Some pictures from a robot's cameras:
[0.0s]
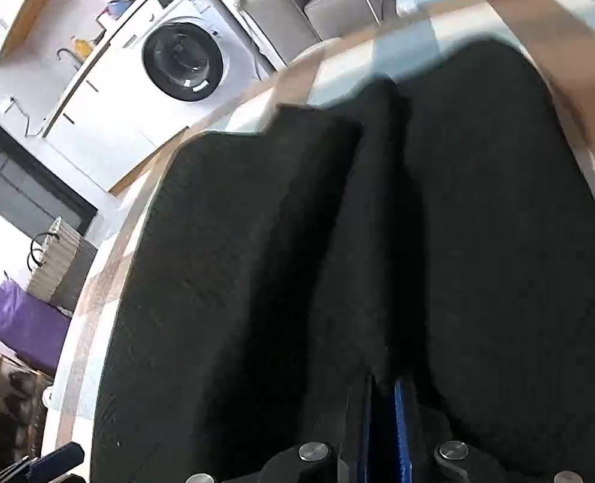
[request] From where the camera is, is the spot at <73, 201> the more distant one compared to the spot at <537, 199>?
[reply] Yes.
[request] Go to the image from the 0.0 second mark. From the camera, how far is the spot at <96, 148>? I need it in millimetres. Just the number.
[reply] 2741
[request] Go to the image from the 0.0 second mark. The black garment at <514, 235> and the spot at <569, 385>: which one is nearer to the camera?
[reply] spot at <569, 385>
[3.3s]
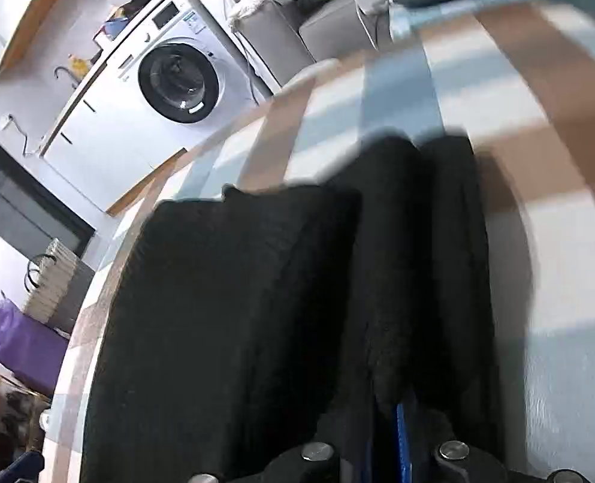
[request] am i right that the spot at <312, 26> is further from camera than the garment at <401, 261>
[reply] Yes.
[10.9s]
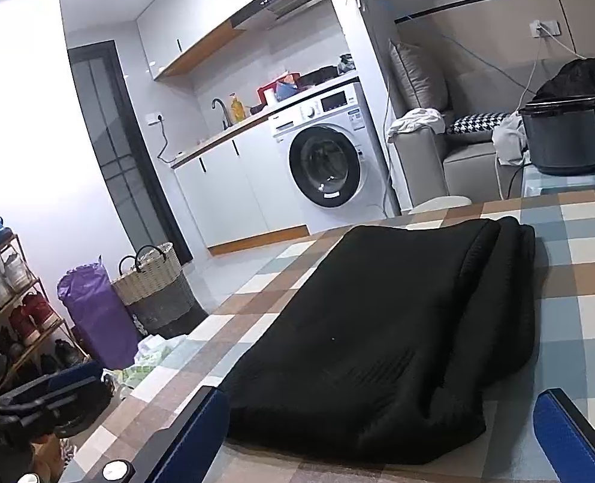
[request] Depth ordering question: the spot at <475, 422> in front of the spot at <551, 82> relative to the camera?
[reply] Yes.
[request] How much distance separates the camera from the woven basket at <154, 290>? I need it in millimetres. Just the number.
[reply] 1761
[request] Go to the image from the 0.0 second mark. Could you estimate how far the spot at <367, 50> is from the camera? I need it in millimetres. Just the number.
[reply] 344
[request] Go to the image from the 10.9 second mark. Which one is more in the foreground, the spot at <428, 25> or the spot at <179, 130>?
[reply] spot at <428, 25>
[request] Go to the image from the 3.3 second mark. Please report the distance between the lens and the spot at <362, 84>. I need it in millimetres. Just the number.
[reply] 343
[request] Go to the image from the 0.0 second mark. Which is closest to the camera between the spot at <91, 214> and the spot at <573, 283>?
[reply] spot at <573, 283>
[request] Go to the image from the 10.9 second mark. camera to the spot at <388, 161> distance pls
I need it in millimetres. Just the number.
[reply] 2231
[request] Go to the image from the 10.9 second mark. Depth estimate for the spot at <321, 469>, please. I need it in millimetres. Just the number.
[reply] 220
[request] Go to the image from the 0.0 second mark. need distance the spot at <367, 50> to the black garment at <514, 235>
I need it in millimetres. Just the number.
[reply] 298
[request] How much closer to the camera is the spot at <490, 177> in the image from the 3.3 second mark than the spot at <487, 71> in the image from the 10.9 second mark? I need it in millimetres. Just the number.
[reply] 2089
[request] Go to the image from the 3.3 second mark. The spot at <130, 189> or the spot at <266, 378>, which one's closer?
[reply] spot at <266, 378>
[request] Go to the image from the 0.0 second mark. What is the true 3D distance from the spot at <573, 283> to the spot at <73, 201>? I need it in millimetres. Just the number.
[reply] 3626
